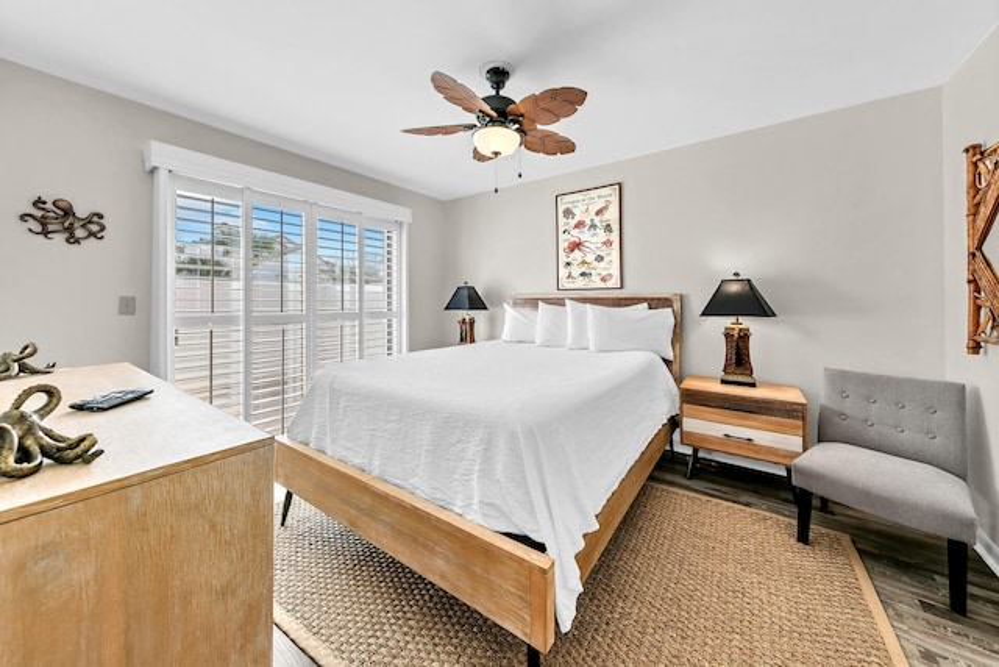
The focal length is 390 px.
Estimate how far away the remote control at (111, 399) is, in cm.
106.0
